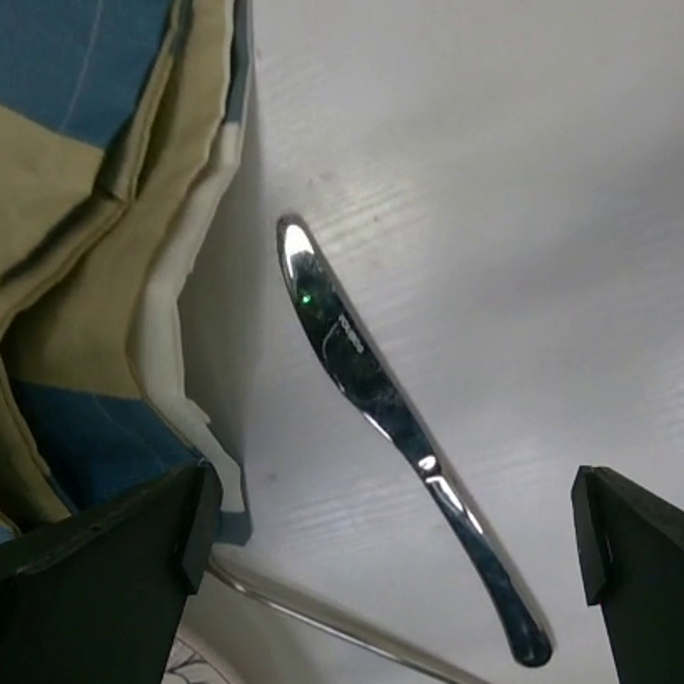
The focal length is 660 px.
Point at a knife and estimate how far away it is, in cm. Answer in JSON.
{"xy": [334, 332], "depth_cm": 25.9}
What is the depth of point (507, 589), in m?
0.290
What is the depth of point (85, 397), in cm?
23.7
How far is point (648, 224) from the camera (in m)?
0.229
